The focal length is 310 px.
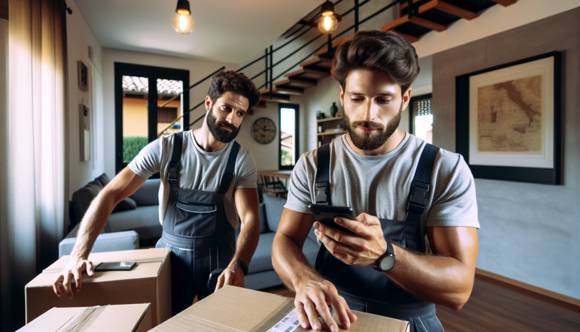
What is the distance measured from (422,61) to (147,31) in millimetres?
4319

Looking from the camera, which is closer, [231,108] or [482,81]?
[231,108]

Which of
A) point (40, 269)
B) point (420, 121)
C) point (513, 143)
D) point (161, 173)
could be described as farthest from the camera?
point (420, 121)

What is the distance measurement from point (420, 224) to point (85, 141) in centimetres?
458

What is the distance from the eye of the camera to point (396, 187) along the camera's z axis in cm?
102

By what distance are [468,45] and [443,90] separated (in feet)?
1.72

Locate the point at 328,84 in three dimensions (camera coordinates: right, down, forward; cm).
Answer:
(88, -186, 710)

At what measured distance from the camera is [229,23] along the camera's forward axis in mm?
4793

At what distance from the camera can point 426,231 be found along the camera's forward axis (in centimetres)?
100

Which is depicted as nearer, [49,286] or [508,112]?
[49,286]

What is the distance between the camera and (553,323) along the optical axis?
94.7 inches

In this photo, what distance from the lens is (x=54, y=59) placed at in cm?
270

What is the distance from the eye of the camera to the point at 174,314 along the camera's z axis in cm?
155

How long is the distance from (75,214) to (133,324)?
10.3ft

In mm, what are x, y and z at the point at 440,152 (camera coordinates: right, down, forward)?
(492, -43, 1007)

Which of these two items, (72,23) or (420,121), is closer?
(72,23)

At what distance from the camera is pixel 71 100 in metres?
3.65

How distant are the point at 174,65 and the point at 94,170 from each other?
285 centimetres

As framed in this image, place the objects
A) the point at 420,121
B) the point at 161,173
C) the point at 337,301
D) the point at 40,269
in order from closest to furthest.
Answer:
1. the point at 337,301
2. the point at 161,173
3. the point at 40,269
4. the point at 420,121

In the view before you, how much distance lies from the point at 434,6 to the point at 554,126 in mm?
1523

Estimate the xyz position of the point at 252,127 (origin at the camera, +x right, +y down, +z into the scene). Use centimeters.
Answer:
(-90, -94, 750)

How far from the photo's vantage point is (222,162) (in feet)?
5.37

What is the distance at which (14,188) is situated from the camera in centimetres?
203
